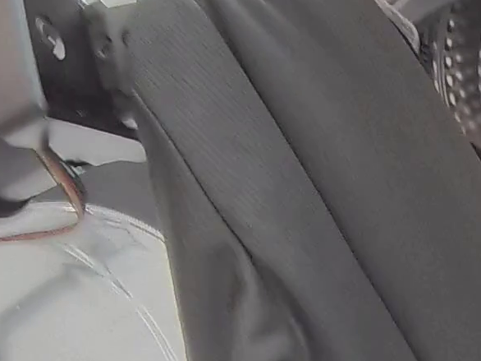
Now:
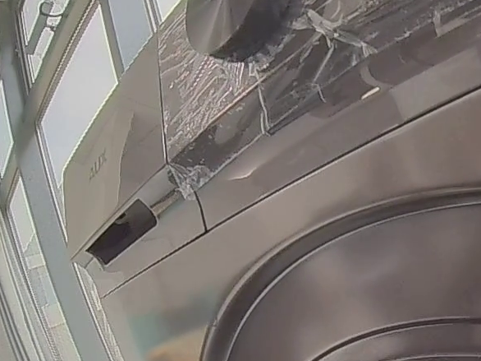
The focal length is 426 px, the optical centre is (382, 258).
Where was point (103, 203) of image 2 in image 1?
out of view
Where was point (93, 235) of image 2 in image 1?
out of view
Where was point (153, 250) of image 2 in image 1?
out of view
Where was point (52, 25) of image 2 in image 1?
out of view
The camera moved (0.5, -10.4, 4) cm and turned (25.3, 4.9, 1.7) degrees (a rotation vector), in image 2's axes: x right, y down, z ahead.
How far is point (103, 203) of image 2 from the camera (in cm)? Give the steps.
Match in image 1: out of view, so can't triangulate
Depth by eye ≈ 26.1 cm
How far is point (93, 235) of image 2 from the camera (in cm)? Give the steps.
Match in image 1: out of view, so can't triangulate
Depth by eye ≈ 27.8 cm
